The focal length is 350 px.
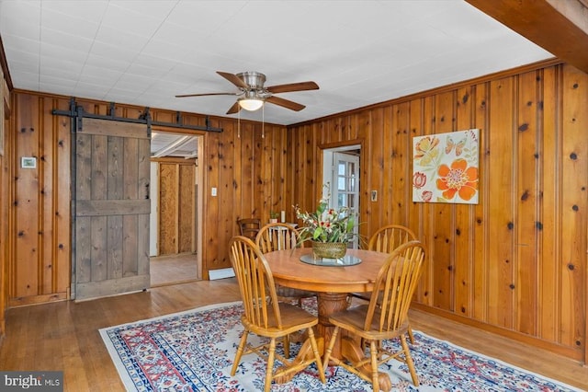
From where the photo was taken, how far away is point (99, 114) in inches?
167

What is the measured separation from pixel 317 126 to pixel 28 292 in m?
4.15

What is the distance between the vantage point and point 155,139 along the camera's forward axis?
6.16 meters

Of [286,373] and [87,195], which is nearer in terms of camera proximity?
[286,373]

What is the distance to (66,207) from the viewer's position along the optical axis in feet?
13.5

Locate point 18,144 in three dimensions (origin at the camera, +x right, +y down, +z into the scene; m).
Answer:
(-2.98, -0.55, 3.80)

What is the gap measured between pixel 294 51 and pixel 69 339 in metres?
3.01

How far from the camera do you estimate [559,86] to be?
9.29 feet

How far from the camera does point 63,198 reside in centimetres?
408

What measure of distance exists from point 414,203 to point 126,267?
3593 mm

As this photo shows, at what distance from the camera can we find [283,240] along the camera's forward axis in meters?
3.63

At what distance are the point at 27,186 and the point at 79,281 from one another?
3.95 ft

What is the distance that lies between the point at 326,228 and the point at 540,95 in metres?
2.14

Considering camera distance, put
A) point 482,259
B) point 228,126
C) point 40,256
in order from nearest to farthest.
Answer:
point 482,259 → point 40,256 → point 228,126

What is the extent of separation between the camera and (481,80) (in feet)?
10.7

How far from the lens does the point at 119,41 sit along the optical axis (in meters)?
2.56

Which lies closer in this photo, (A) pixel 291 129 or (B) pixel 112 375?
(B) pixel 112 375

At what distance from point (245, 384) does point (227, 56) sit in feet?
7.86

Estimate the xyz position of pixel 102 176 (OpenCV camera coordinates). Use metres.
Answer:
(-2.33, -0.24, 4.26)

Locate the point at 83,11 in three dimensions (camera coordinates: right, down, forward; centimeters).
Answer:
(-128, -112, 214)

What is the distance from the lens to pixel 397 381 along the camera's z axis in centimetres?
232

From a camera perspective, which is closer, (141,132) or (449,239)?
(449,239)

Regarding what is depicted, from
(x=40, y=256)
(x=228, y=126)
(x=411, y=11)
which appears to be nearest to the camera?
(x=411, y=11)
